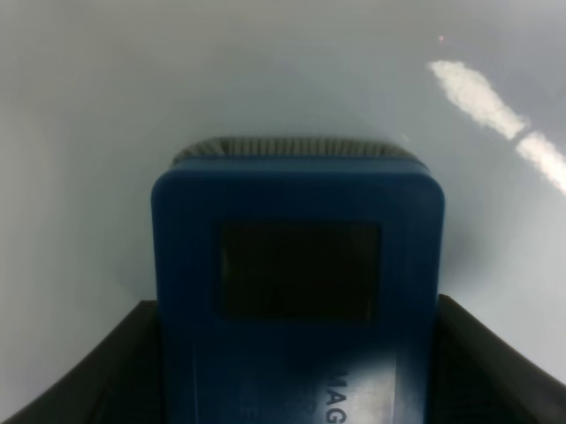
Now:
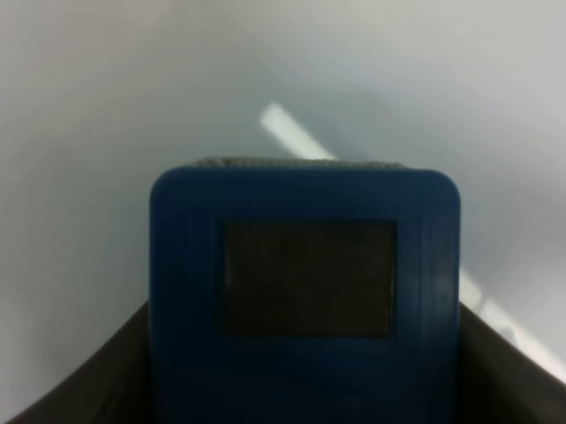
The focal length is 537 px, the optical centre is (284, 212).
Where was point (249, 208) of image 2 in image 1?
moved
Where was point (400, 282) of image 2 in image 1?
moved
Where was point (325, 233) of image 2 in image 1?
moved
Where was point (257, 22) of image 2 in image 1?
out of view
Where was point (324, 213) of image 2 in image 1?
moved
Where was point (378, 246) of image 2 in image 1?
moved
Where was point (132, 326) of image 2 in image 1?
on the gripper
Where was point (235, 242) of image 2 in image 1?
moved
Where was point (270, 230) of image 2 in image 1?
moved
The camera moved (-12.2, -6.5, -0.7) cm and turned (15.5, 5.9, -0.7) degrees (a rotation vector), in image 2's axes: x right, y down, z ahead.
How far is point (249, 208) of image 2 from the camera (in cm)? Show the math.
In image 1: it moved, so can't triangulate
Estimated depth ~ 9.2 cm
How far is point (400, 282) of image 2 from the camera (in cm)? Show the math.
In image 1: it moved, so can't triangulate
Estimated depth ~ 9.3 cm
